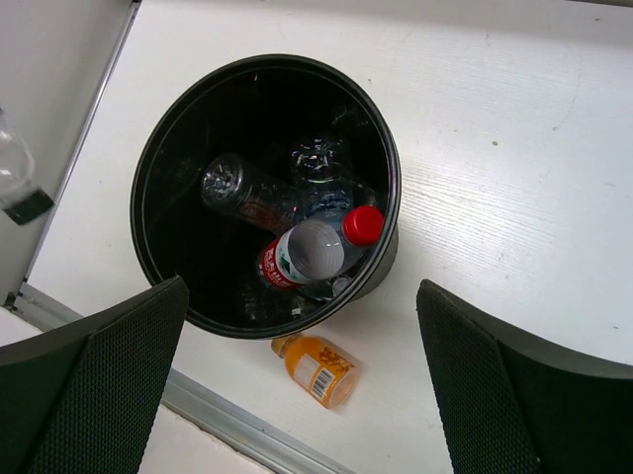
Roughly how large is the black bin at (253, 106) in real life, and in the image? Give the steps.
Physical span ~ 23.1 cm
Edges: (265, 55), (265, 338)
Span in pixels = 338 - 55 = 283 px
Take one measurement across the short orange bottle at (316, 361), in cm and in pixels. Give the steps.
Physical span ~ 6.5 cm
Edges: (297, 383), (332, 344)
Span in pixels = sqrt((332 - 297)**2 + (383 - 344)**2) = 52 px
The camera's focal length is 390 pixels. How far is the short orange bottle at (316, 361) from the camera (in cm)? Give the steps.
Depth = focal length * physical span / span in pixels = 390 * 6.5 / 52 = 48.8 cm
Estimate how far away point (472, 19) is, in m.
0.551
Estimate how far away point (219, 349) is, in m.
0.598
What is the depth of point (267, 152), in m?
0.452
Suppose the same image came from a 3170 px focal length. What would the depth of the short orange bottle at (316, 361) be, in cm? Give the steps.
Depth = focal length * physical span / span in pixels = 3170 * 6.5 / 52 = 396.2 cm
